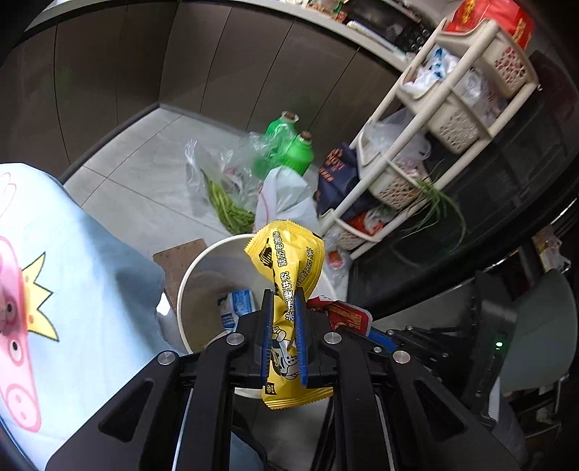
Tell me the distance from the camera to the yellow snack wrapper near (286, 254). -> approx. 12.9 centimetres
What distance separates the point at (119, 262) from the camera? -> approx. 13.1 centimetres
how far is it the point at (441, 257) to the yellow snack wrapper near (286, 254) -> approx. 56.6 centimetres
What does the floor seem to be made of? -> The floor seems to be made of grey tiles.
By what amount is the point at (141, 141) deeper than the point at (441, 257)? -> approx. 37.0 centimetres
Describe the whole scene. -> A black gripper is holding a crumpled yellow wrapper over a round white bin in what looks like a kitchen. Plastic bags, green bottles and some long green vegetables sit on the grey floor beside a white rack of baskets, with dark cabinets behind. A light blue cloth with a colourful print covers a surface on the left.
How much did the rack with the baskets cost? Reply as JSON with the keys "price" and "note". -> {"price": null, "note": "The photo doesn't show what the rack cost."}
